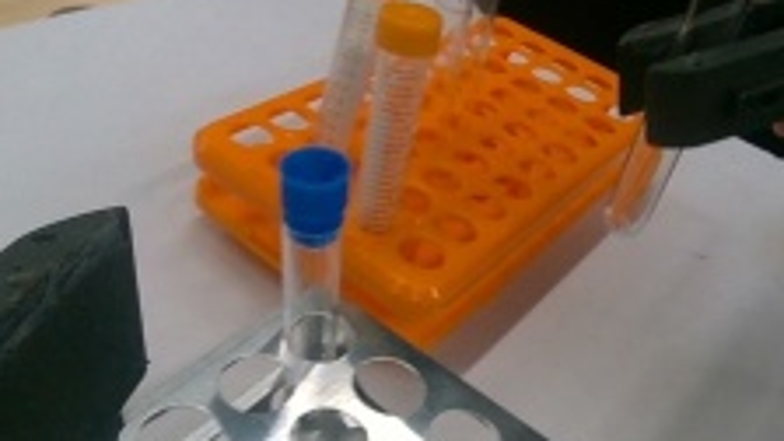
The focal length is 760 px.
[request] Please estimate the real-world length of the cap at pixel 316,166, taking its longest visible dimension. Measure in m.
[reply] 0.022 metres.
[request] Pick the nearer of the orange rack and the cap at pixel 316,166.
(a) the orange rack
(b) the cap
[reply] (b) the cap
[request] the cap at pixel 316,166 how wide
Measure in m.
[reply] 0.014 metres.
